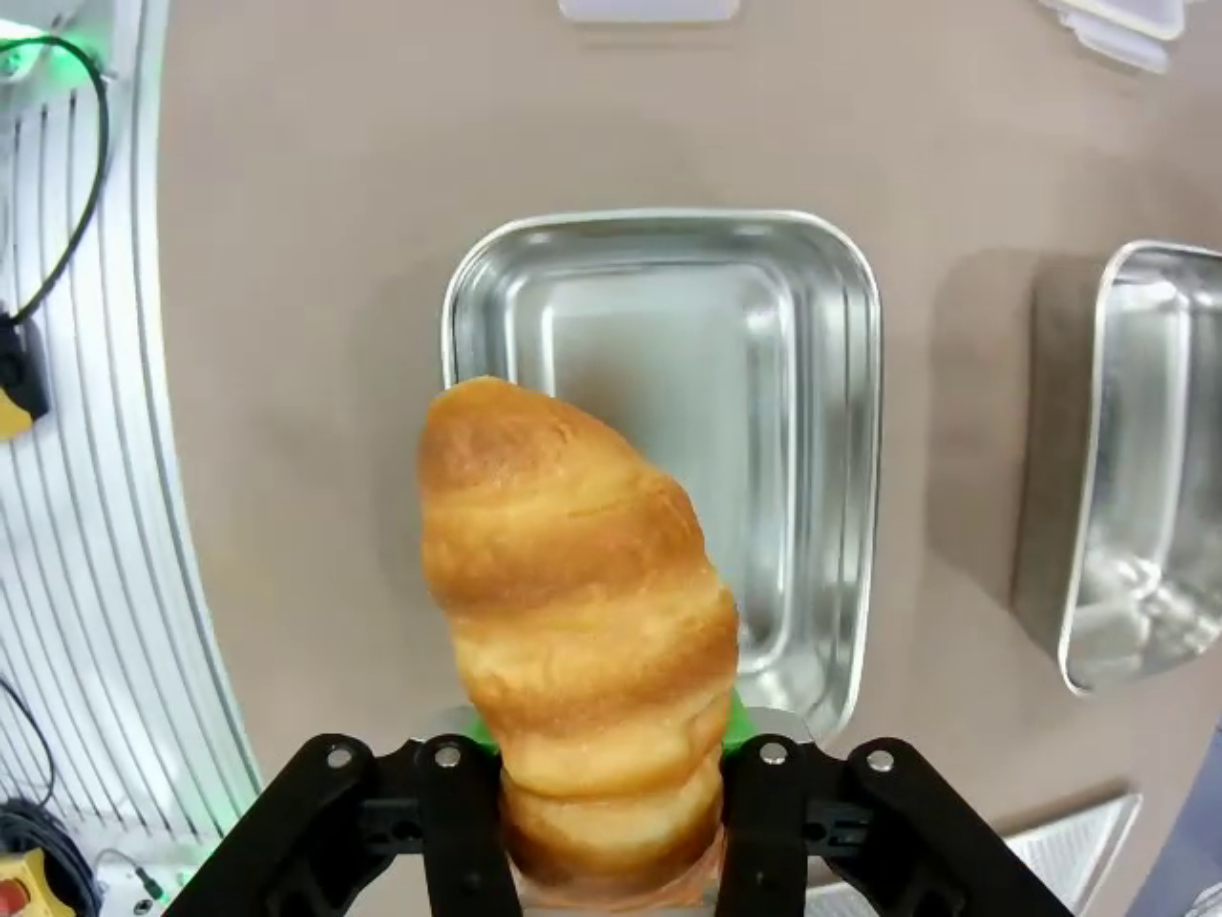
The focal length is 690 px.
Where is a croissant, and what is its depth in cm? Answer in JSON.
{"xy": [575, 612], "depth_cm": 9.3}
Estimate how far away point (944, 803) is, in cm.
8.6
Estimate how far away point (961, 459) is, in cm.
26.3
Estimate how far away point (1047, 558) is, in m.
0.243
